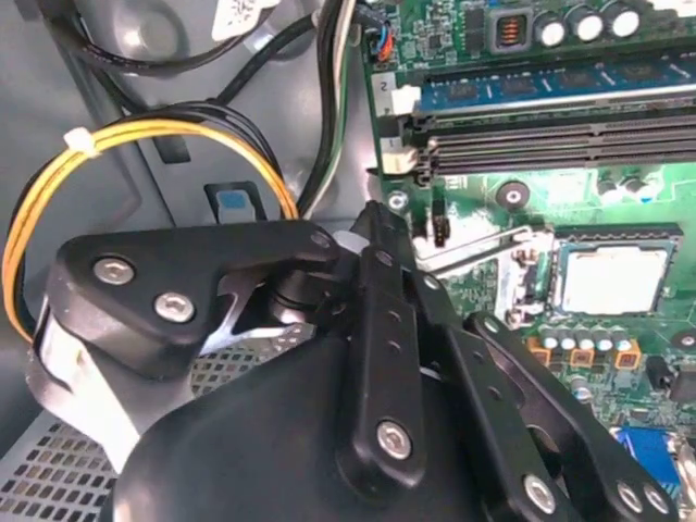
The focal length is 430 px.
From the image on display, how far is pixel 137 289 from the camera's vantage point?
0.234 ft

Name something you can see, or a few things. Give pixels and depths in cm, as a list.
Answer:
- thin metal lever (479, 241): 17.3 cm
- green motherboard (511, 196): 15.9 cm
- cpu (608, 280): 16.4 cm

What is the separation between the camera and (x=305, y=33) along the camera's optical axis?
0.147 m

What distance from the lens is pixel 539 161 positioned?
144 millimetres

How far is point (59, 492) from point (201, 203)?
0.410 ft

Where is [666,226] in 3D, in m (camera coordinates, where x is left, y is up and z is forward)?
(-0.116, 0.011, 0.154)

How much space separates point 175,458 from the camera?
0.055 metres

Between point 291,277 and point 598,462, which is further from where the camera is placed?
point 291,277

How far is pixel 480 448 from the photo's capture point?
0.074 meters

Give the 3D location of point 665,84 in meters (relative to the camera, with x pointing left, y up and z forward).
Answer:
(-0.077, 0.042, 0.103)

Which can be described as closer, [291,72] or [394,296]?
[394,296]

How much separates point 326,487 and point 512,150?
12.4 centimetres

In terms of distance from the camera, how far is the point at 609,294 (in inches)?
6.63

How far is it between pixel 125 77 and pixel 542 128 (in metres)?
0.158

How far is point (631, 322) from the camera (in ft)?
0.602

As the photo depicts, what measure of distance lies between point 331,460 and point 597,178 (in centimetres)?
13.7

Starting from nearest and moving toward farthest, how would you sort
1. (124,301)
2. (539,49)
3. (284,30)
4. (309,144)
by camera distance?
(124,301) < (539,49) < (284,30) < (309,144)

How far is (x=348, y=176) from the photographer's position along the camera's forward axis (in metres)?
0.178
